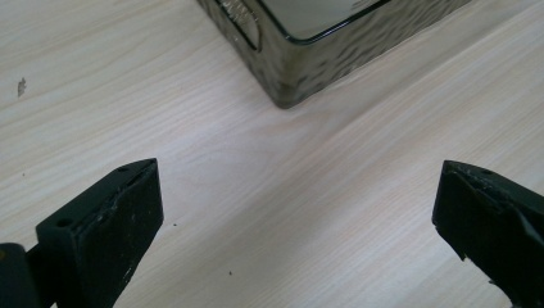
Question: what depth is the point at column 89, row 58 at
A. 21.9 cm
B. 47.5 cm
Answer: A.

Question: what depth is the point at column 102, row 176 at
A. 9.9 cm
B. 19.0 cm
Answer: B.

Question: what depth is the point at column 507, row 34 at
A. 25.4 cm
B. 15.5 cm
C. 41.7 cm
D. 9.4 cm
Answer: A.

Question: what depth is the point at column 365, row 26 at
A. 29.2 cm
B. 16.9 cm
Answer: B.

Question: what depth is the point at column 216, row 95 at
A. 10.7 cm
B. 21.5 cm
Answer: B.

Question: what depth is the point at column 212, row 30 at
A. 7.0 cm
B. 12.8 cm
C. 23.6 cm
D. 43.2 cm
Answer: C.

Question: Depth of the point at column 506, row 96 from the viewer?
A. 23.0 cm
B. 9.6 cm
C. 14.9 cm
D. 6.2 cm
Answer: A.

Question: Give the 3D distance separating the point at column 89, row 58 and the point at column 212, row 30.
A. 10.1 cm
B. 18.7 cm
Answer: A.

